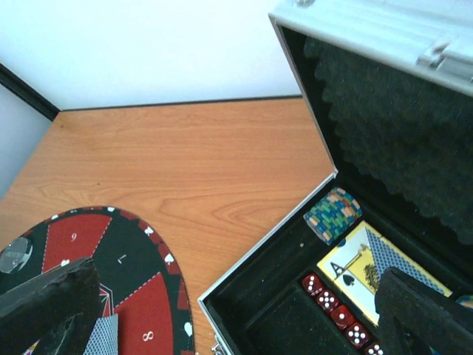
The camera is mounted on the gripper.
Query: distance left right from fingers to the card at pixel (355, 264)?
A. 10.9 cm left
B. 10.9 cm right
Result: B
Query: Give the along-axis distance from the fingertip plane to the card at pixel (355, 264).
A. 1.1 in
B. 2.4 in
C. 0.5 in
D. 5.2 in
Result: D
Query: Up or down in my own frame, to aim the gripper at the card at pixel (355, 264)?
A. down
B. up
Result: A
